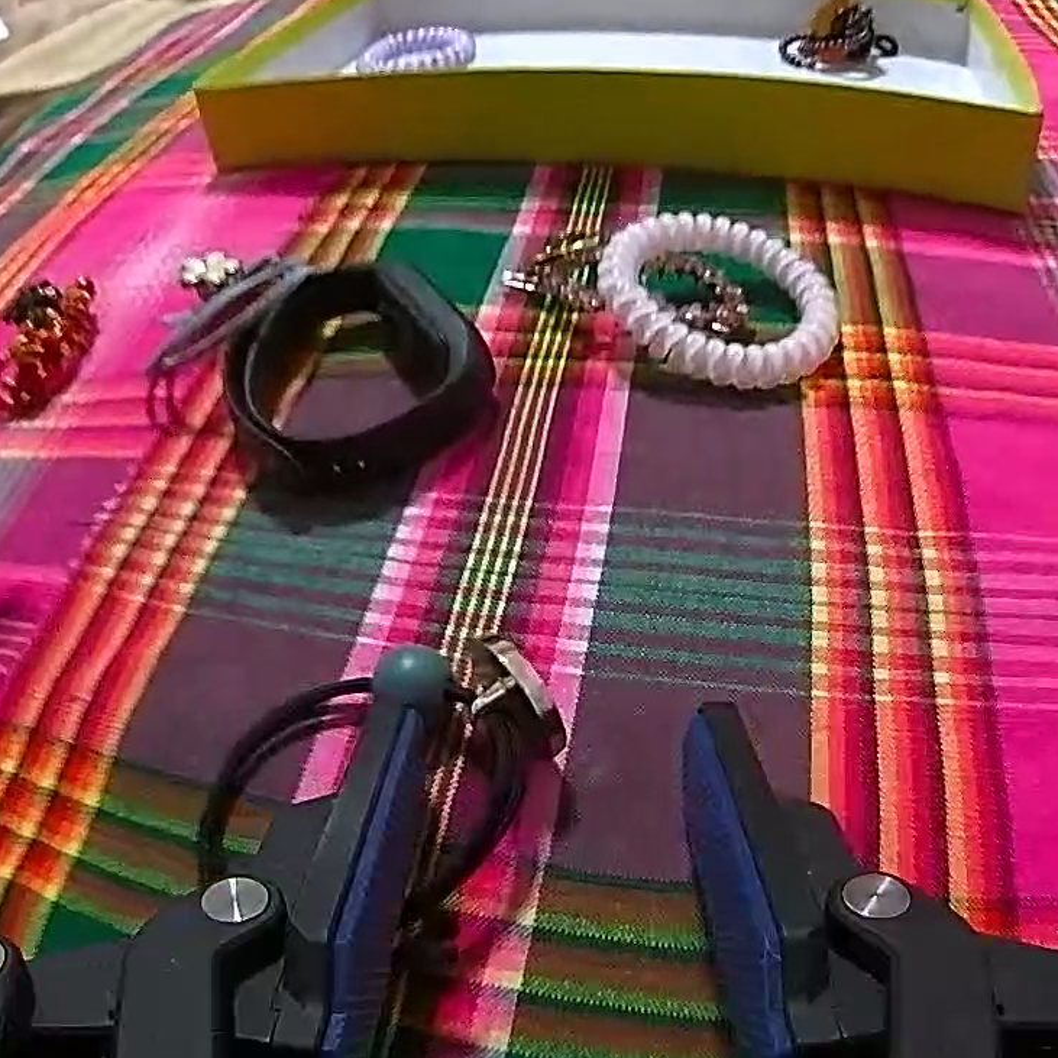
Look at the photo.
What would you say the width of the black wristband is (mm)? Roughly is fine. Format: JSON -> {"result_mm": 53}
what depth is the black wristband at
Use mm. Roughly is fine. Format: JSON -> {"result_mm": 184}
